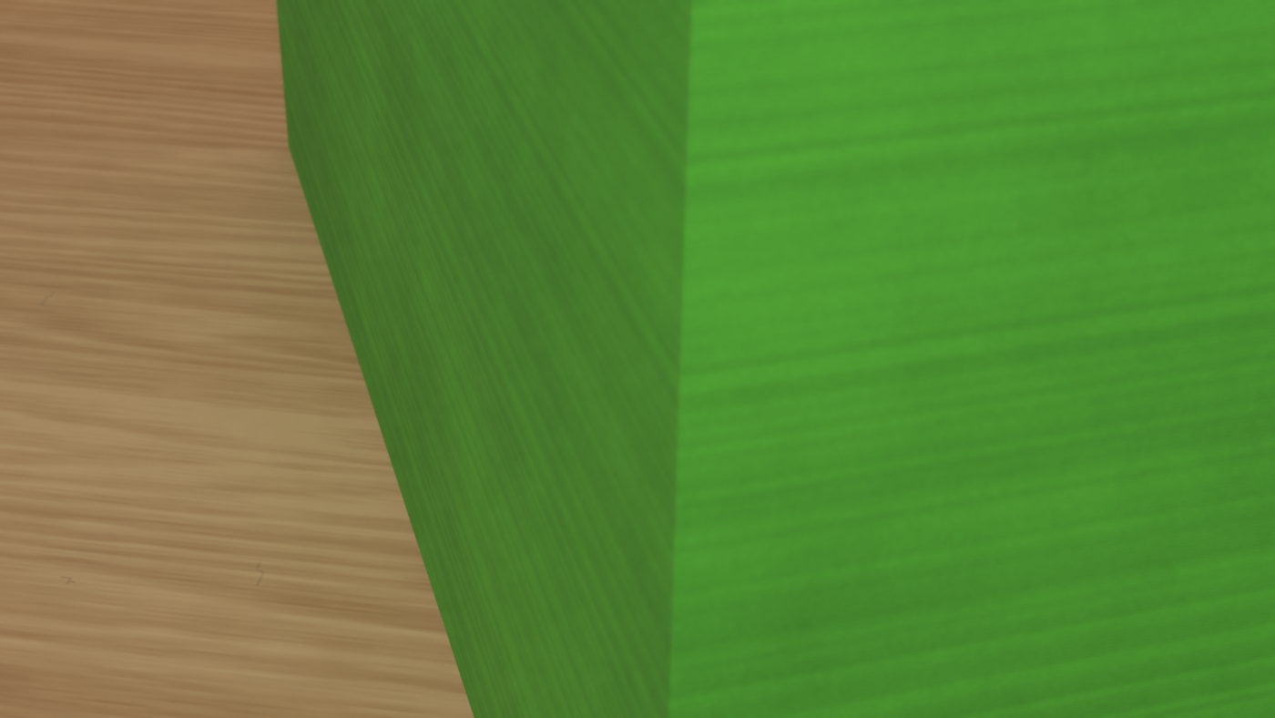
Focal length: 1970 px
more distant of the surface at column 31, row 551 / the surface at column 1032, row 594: The surface at column 31, row 551
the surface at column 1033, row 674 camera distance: 10.0 in
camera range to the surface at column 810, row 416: 8.7 in
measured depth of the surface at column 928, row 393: 8.8 in
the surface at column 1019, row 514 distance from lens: 9.4 in
